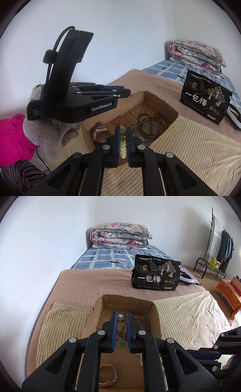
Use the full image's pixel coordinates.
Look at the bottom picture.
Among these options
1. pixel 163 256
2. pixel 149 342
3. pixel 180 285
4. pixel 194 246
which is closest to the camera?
pixel 149 342

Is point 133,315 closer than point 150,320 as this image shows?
No

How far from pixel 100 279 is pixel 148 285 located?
9.16 inches

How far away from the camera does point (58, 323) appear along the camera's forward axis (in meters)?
0.237

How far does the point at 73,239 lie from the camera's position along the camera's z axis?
0.562 meters

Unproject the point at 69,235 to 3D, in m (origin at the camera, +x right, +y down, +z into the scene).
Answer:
(-0.354, -0.378, 0.483)

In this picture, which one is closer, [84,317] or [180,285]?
[84,317]

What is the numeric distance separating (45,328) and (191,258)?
257.2 centimetres

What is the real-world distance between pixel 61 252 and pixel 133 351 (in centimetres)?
58.5

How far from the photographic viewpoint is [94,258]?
29.22 inches

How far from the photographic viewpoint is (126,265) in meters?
0.631

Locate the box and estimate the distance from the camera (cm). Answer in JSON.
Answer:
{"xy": [156, 316], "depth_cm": 23.6}

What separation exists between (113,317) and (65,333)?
0.701 feet

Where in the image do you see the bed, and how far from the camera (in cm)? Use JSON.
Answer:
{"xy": [90, 285], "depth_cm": 41.3}

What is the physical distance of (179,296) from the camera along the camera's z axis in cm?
38.8

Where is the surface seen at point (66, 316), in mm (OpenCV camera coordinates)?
(-180, 85, 263)

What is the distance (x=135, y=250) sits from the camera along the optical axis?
1028 mm

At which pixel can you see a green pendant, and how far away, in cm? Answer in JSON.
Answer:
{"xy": [120, 343], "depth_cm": 21.9}

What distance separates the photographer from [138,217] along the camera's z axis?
1153 millimetres

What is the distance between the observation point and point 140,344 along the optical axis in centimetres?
6.8
